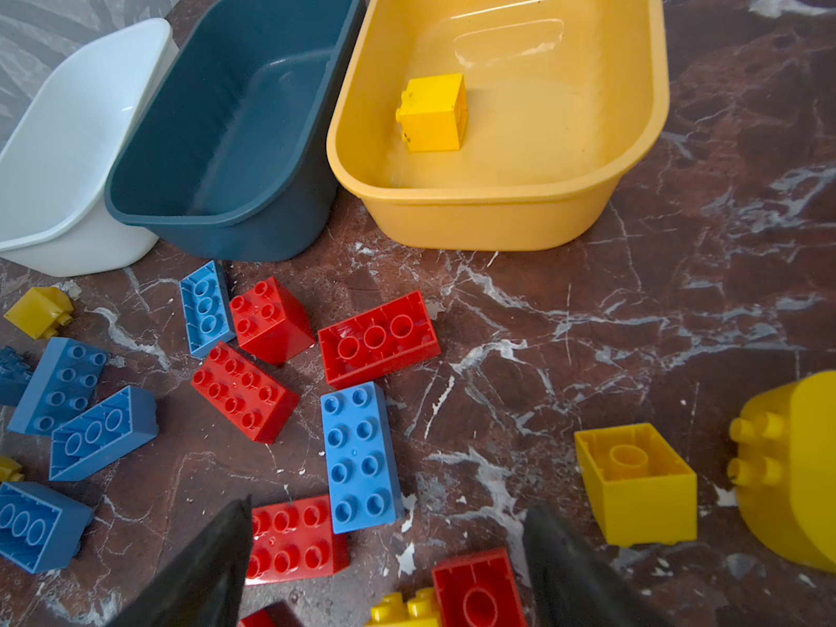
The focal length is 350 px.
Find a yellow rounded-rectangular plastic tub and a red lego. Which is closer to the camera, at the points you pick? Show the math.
Yellow rounded-rectangular plastic tub: pixel (560, 64), depth: about 25.5 cm
Red lego: pixel (254, 401), depth: about 20.8 cm
Compare the depths: 20.8 < 25.5
Closer: red lego
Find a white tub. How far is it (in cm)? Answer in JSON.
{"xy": [38, 218], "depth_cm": 34.5}
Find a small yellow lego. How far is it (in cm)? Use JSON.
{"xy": [432, 114], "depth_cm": 23.2}
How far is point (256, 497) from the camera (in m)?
0.20
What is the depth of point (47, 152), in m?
0.36
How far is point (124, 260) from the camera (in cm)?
30.2
